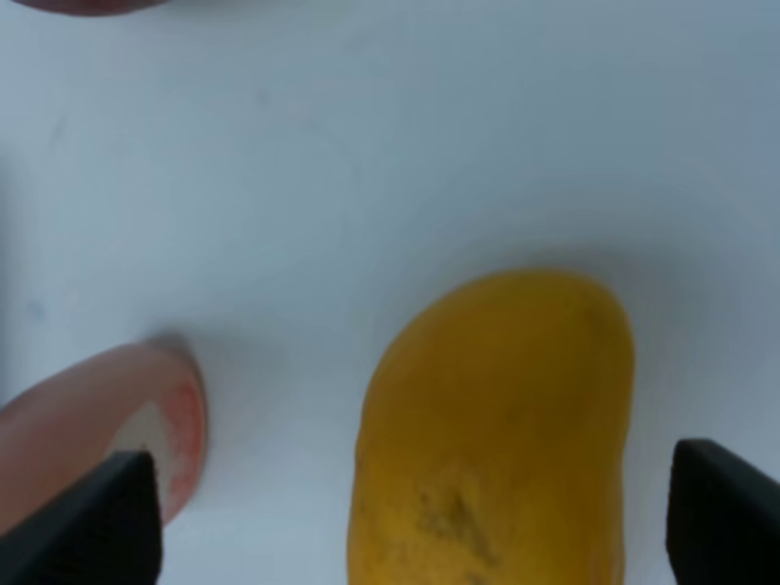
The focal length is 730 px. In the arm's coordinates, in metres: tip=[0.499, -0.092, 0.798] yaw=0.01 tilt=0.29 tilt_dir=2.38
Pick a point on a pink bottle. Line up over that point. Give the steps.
Pink bottle: pixel (134, 396)
Where the gripper would land: (429, 455)
Offset right in the image: about -0.079 m
Offset up in the image: about -0.005 m, ignoring height (the point only appears above the landing spot because of the viewpoint)
Image right, in the arm's axes = (cos(yaw), sin(yaw)) = (cos(0.01), sin(0.01)) = (1.000, 0.010)
Image up, in the arm's axes = (-sin(yaw), cos(yaw)) = (-0.010, 1.000)
Move = offset right * image right + offset up * image up = -0.079 * (1.000, 0.010) + (-0.005) * (-0.010, 1.000) = (-0.079, -0.006) m
Goal = tip + move = (0.499, -0.092) + (-0.079, -0.006) = (0.420, -0.098) m
Distance to move = sqrt((-0.079)^2 + (-0.006)^2) = 0.079 m
Lined up to begin with (within 0.02 m)? 0.079 >= 0.02, so no
